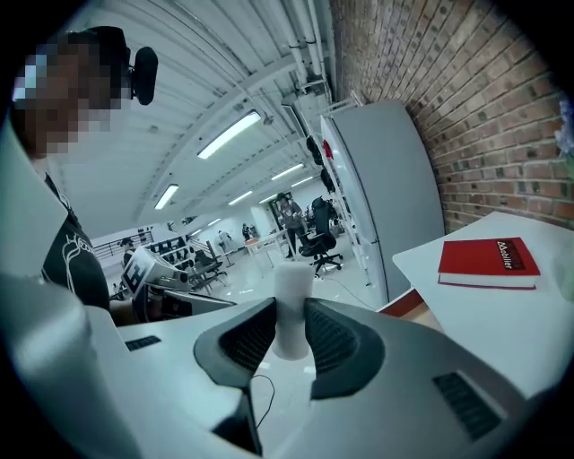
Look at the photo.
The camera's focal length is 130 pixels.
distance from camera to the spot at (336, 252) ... 2.79 metres
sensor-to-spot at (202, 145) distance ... 2.08 metres
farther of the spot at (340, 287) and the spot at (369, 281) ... the spot at (340, 287)
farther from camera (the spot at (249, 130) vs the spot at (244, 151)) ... the spot at (244, 151)
